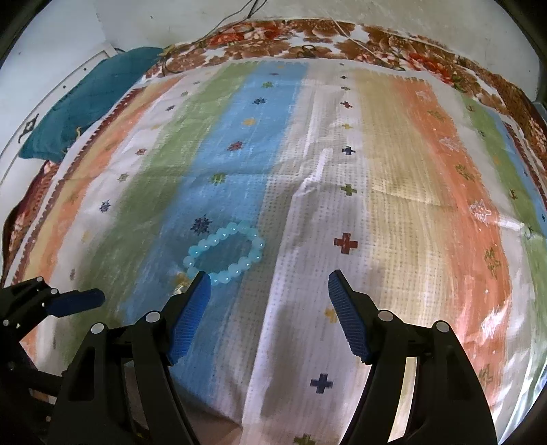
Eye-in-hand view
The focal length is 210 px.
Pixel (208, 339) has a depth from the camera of 15.0 cm.
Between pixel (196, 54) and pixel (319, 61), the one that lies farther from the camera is pixel (196, 54).
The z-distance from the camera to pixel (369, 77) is 33.0 cm.
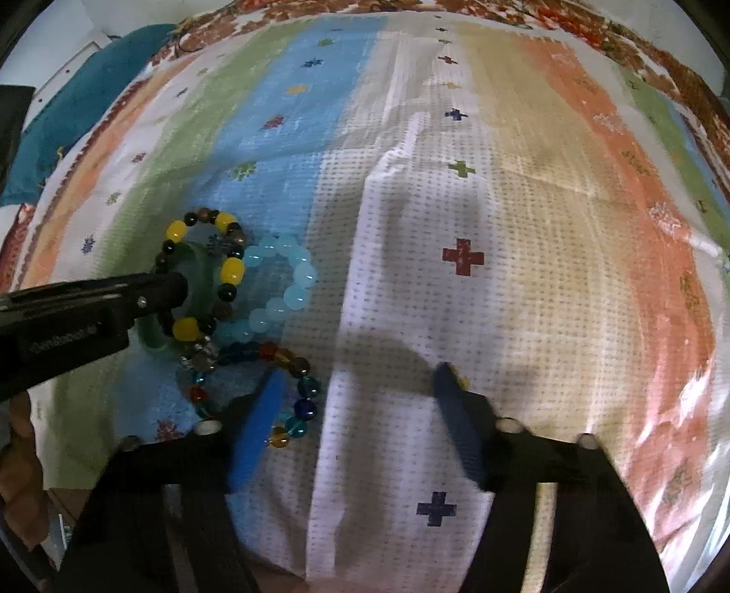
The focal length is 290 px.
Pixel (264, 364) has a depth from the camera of 12.7 cm.
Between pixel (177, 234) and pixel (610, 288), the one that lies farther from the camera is pixel (177, 234).
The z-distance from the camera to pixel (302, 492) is 10.2 cm.
